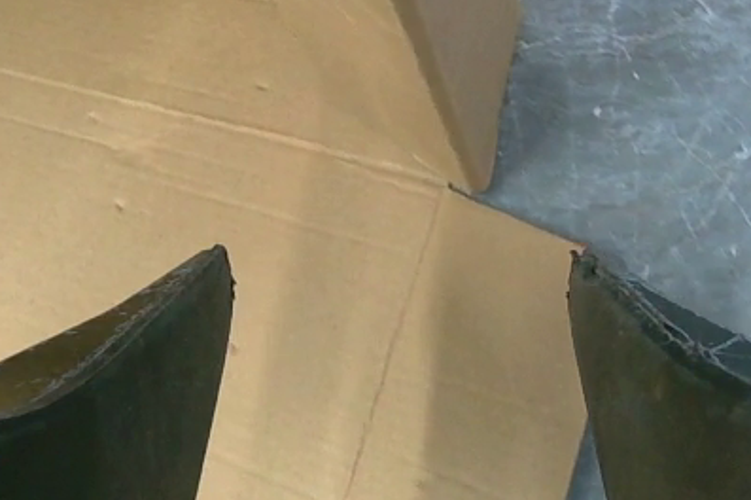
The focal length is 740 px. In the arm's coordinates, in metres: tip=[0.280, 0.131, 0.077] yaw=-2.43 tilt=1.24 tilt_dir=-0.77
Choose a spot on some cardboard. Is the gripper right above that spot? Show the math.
Cardboard: at (76, 114)
Spot straight below the gripper: (460, 320)
Gap right in the image ≈ -0.138 m
Gap up in the image ≈ 0.080 m
Image right, in the arm's axes = (cos(yaw), sin(yaw)) = (cos(-2.43), sin(-2.43)) = (-0.757, -0.653)
Image up, in the arm's axes = (-sin(yaw), cos(yaw)) = (0.653, -0.757)
Move = gap right × image right + gap up × image up = -0.138 × (-0.757, -0.653) + 0.080 × (0.653, -0.757) = (0.157, 0.030) m
Target = tip + move = (0.280, 0.131) + (0.157, 0.030) = (0.437, 0.161) m
Length of the move = √(0.157² + 0.030²) = 0.160 m
Lined up (within 0.02 m)? 0.160 ≥ 0.02, so no
